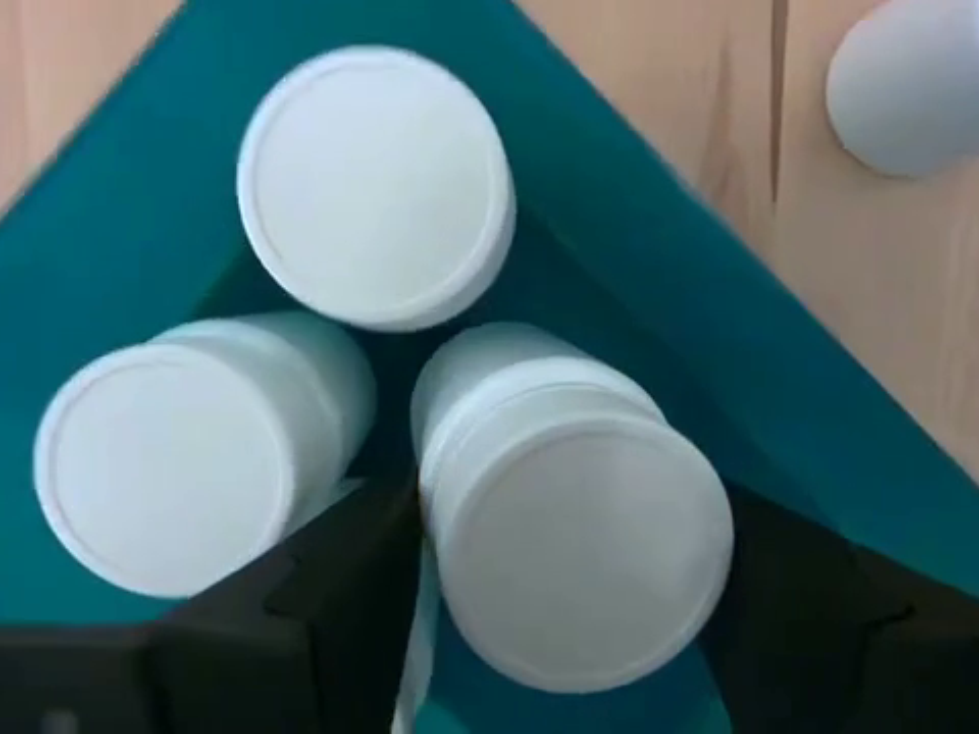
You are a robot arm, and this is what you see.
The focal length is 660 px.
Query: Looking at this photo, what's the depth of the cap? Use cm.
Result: Approx. 8.0 cm.
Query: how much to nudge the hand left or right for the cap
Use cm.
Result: 1.6 cm to the left.
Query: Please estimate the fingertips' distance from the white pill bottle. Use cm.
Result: Approx. 3.1 cm.
